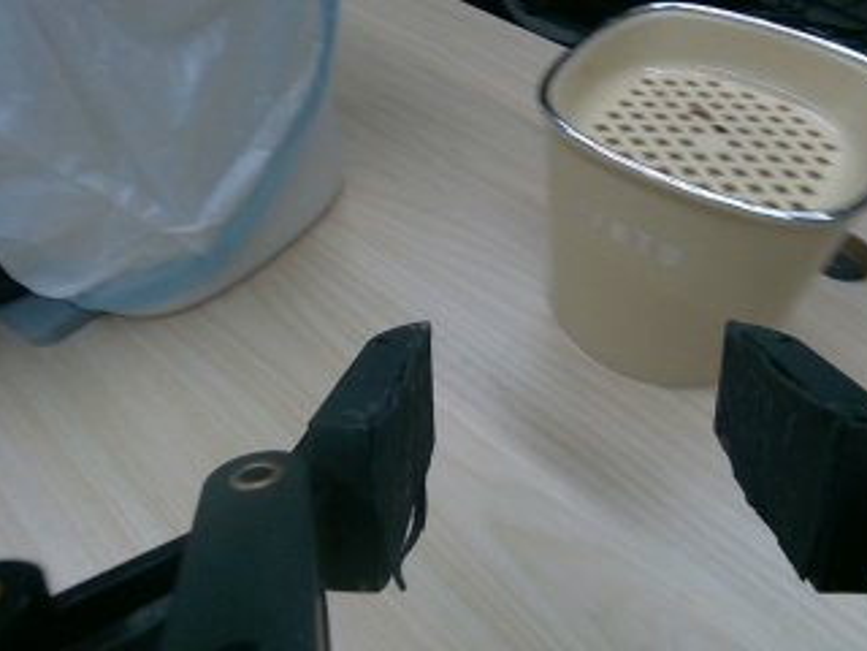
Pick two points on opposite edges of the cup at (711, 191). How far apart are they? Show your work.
Real size ≈ 14.3 cm
Edges: (552, 67), (817, 273)
Size in the image = √((817 − 552)² + (273 − 67)²) = 336 px
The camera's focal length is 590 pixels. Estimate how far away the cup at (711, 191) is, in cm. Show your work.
Depth = focal length × real size ÷ size in the image = 590 × 14.3 ÷ 336 = 25.1 cm
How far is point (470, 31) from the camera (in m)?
0.53
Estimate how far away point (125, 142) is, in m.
0.23
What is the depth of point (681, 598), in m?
0.24
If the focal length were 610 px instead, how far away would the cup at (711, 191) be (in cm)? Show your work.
Depth = focal length × real size ÷ size in the image = 610 × 14.3 ÷ 336 = 26.0 cm
